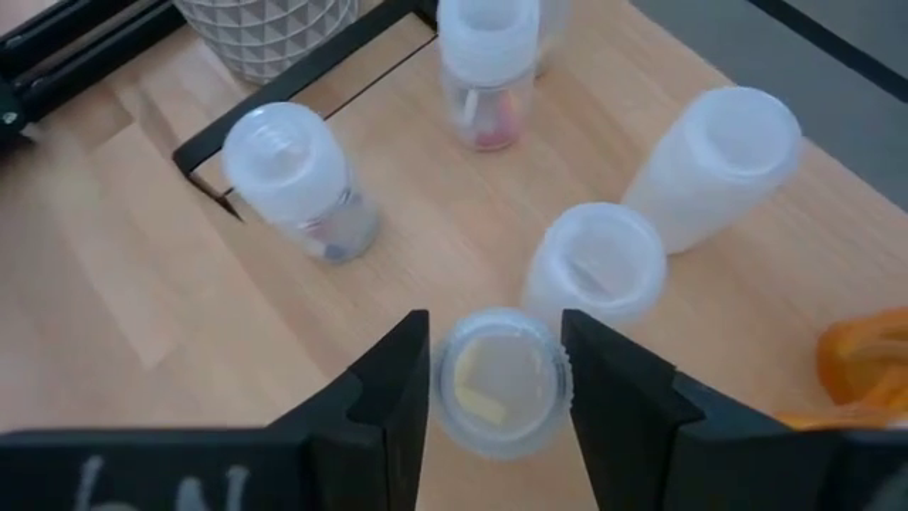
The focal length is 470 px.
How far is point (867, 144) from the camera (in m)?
1.10
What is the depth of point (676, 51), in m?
0.20
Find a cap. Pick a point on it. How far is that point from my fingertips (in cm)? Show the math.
Where the fingertips would meet: at (495, 337), depth ≈ 10.9 cm
Cap: at (502, 383), depth ≈ 10.9 cm
Forward = object depth − fingertip depth = 10.9 − 10.9 = 0.0 cm
Right of the fingertips ≈ 0.2 cm
Down from the fingertips ≈ 1.1 cm
Distance = √(forward² + right² + down²) = √(0.0² + 0.2² + 1.1²) = 1.1 cm
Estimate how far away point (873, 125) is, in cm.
110.8
